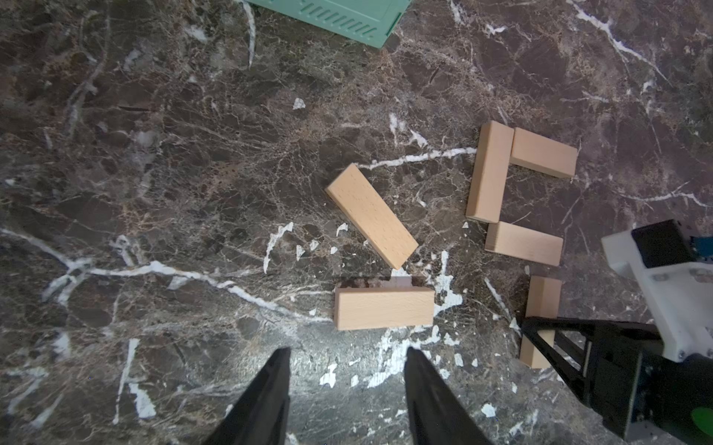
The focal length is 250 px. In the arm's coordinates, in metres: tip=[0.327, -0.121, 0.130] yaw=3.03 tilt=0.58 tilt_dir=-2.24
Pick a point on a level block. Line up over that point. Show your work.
Level block: pixel (383, 309)
Going straight down, the gripper lands at: (302, 289)
Error right in the picture ≈ 0.065 m
Error up in the picture ≈ -0.017 m
Picture right, in the arm's axes = (cos(yaw), sin(yaw)) = (cos(3.03), sin(3.03)) = (-0.994, 0.111)
Picture up, in the arm's axes = (-sin(yaw), cos(yaw)) = (-0.111, -0.994)
Move = error right · picture right + error up · picture up = 0.065 · (-0.994, 0.111) + (-0.017) · (-0.111, -0.994) = (-0.063, 0.024) m
Goal = tip + move = (0.327, -0.121) + (-0.063, 0.024) = (0.264, -0.097) m
Distance to move = √((-0.063)² + 0.024²) = 0.067 m
Lined up before the move (within 0.02 m)? 0.067 ≥ 0.02, so no
